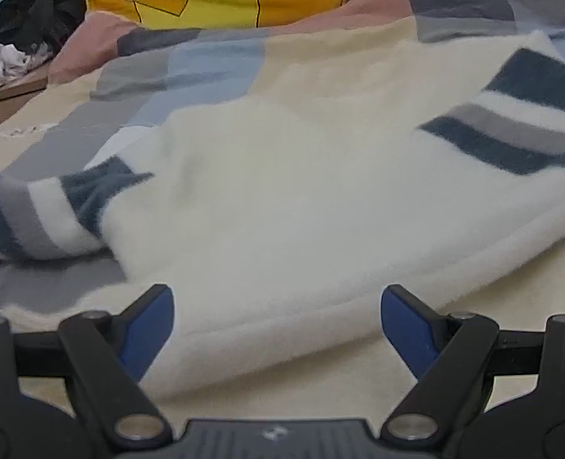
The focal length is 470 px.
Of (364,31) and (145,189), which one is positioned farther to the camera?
(364,31)

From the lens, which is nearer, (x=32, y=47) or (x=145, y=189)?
(x=145, y=189)

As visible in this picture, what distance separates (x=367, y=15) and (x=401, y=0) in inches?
2.72

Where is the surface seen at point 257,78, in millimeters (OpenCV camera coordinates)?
(-37, -223, 662)

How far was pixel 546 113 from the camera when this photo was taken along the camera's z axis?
31.6 centimetres

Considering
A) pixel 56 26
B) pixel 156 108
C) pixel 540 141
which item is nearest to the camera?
pixel 540 141

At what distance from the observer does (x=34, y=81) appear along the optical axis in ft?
3.378

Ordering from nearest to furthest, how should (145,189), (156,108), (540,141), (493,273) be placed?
(493,273) → (540,141) → (145,189) → (156,108)

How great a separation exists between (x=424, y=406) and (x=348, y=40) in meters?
0.709

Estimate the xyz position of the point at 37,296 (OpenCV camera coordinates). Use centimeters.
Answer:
(-20.7, 6.1, 35.3)

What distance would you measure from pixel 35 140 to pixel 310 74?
1.476ft

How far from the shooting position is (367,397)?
220 millimetres

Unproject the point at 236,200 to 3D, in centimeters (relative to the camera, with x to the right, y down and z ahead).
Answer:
(-3.6, -2.2, 36.4)

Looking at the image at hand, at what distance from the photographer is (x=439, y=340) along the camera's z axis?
98 millimetres

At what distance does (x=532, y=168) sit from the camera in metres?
0.266

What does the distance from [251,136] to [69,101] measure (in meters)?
0.534

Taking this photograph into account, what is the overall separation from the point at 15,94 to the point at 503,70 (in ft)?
3.772

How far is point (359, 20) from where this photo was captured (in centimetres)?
74.1

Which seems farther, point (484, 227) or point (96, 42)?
point (96, 42)

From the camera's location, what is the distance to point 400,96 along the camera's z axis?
455 millimetres

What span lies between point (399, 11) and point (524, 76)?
425mm

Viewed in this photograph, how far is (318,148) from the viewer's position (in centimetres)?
41.1

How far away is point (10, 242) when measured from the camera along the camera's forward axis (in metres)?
0.367
